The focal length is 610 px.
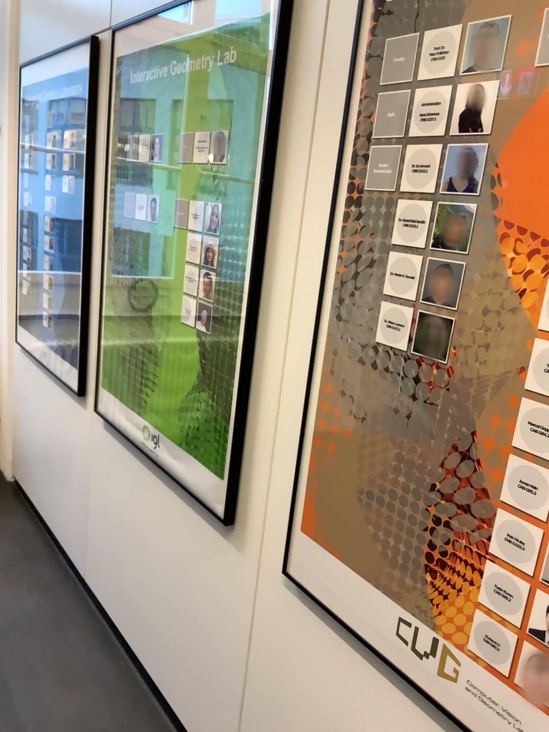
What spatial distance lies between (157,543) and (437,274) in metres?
1.36

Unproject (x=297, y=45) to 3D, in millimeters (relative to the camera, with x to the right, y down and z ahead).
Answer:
(50, -654, 1280)

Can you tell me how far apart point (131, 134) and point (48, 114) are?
840 millimetres

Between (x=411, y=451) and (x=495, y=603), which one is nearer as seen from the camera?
(x=495, y=603)

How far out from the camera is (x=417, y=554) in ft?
3.48

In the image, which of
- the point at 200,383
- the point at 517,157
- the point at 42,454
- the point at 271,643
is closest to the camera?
the point at 517,157

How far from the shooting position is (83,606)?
244 centimetres

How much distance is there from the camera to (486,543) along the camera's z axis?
3.10 feet

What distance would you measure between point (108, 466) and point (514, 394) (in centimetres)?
170

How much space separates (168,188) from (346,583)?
115 centimetres

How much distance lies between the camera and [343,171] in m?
1.16

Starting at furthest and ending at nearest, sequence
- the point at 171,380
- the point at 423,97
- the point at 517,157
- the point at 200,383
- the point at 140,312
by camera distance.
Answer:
the point at 140,312 → the point at 171,380 → the point at 200,383 → the point at 423,97 → the point at 517,157

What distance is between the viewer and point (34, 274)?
2.91 metres

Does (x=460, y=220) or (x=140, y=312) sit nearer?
(x=460, y=220)

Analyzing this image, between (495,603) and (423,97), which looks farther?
(423,97)

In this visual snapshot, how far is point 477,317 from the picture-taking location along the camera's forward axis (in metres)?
0.94

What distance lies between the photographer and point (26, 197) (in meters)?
2.85

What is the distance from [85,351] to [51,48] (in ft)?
4.20

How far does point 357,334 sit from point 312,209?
0.30 meters

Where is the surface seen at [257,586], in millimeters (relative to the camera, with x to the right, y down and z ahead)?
(-40, 561, 1502)

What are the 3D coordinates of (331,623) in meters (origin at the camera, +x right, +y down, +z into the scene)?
(0.12, 0.55, 1.27)

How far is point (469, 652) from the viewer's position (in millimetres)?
983

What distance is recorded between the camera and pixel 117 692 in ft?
6.72
